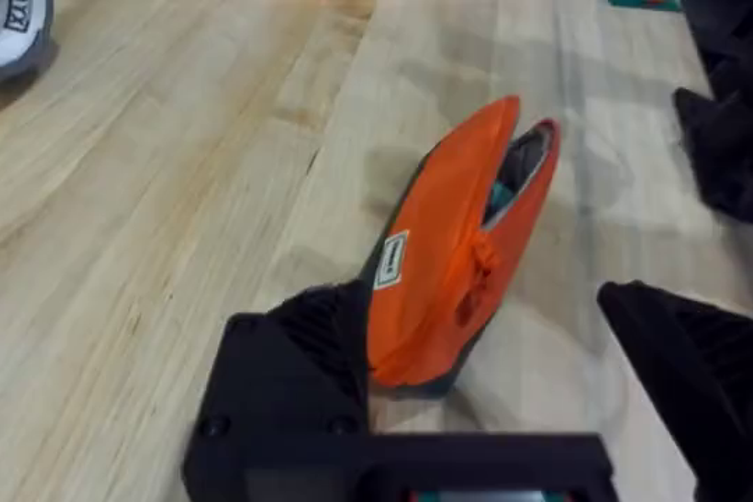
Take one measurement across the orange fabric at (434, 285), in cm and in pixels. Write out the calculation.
True size ~ 17.9 cm
Edge pixels: (385, 384), (515, 123)
Apparent size = sqrt((515 - 385)**2 + (384 - 123)**2) = 292 px
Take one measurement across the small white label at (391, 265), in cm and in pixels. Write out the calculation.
True size ~ 3.4 cm
Edge pixels: (386, 286), (399, 233)
Apparent size = sqrt((399 - 386)**2 + (286 - 233)**2) = 55 px
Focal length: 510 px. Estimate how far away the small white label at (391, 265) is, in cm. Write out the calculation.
Depth = focal length * true size / apparent size = 510 * 3.4 / 55 = 31.5 cm
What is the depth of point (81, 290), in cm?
28.4
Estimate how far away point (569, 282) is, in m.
0.401
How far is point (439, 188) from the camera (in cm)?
30.0
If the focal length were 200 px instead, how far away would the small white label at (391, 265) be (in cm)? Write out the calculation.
Depth = focal length * true size / apparent size = 200 * 3.4 / 55 = 12.4 cm
